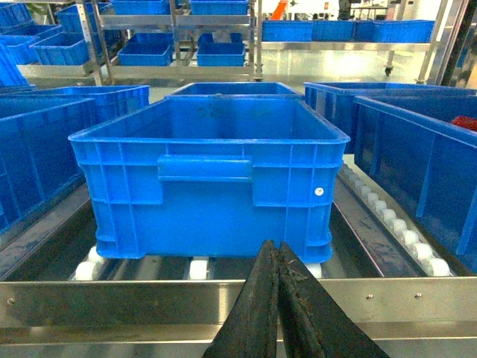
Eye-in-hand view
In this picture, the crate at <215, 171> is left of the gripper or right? left
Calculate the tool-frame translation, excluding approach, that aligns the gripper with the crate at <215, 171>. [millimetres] left by 42 millimetres, then down by 80 millimetres
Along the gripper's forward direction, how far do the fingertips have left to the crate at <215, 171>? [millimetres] 209 millimetres
